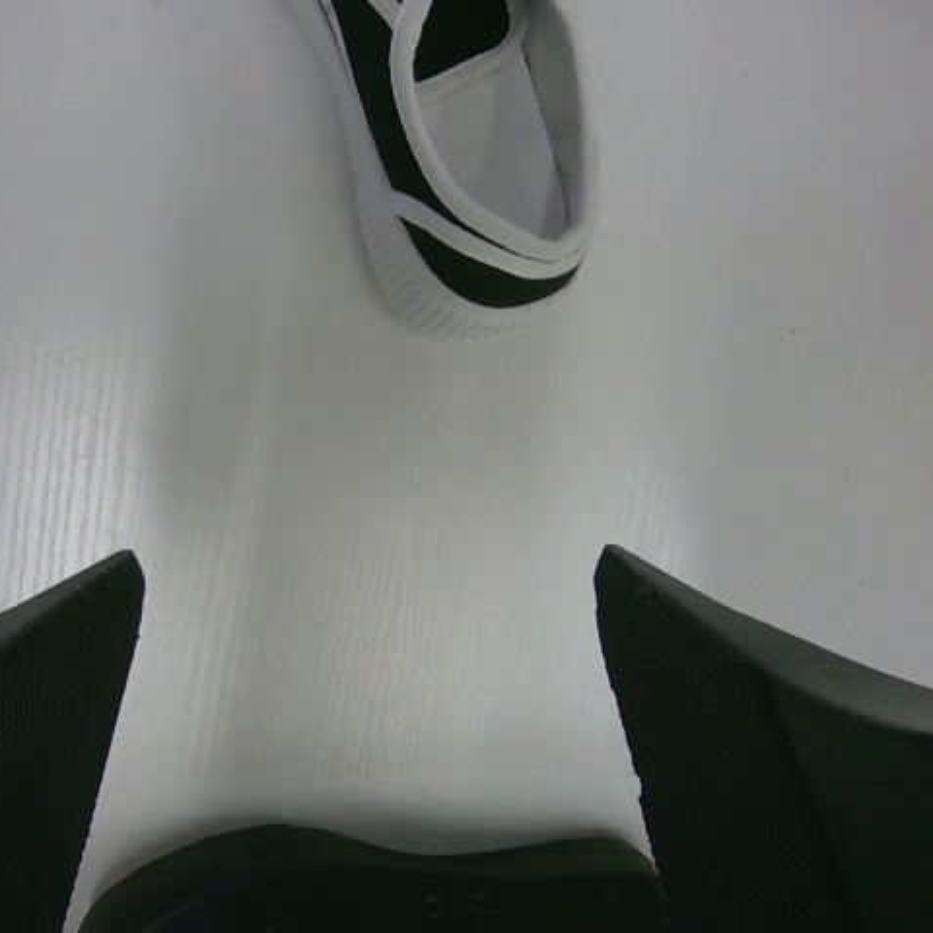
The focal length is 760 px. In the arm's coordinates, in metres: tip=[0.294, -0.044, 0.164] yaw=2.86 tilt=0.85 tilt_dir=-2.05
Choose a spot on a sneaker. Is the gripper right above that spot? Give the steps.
Sneaker: at (457, 92)
Where the gripper would land: (278, 498)
Gap right in the picture ≈ 0.058 m
Gap up in the picture ≈ 0.143 m
Picture right, in the arm's axes = (cos(yaw), sin(yaw)) = (cos(2.86), sin(2.86)) = (-0.961, 0.278)
Picture up, in the arm's axes = (-sin(yaw), cos(yaw)) = (-0.278, -0.961)
Move = gap right × picture right + gap up × picture up = 0.058 × (-0.961, 0.278) + 0.143 × (-0.278, -0.961) = (-0.095, -0.121) m
Goal = tip + move = (0.294, -0.044) + (-0.095, -0.121) = (0.199, -0.165) m
Length of the move = √((-0.095)² + (-0.121)²) = 0.154 m
Lined up (within 0.02 m)? 0.154 ≥ 0.02, so no
